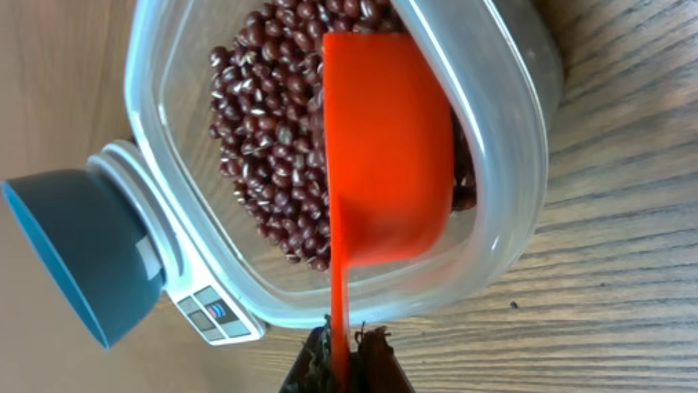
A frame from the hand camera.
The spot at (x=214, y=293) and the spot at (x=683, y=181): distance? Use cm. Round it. Around 35 cm, point to point.
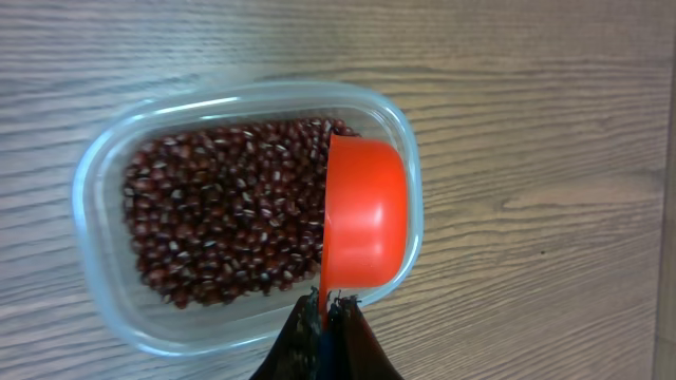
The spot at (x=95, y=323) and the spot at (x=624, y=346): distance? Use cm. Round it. Around 54 cm, point to point.
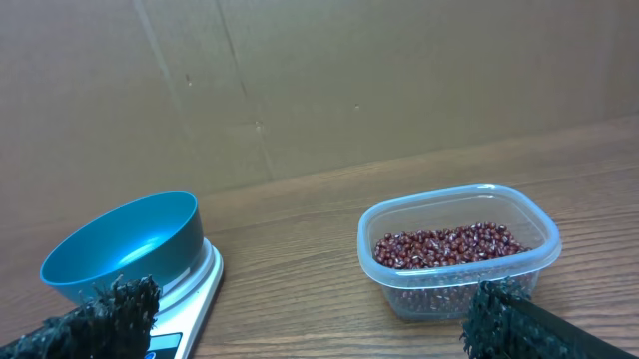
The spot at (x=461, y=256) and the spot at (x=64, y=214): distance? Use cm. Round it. Around 84 cm, point to point.
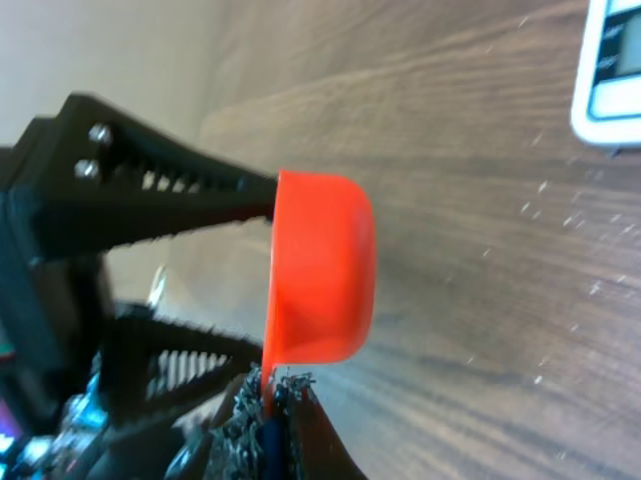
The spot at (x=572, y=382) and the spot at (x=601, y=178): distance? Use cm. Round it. Around 8 cm, point to point.
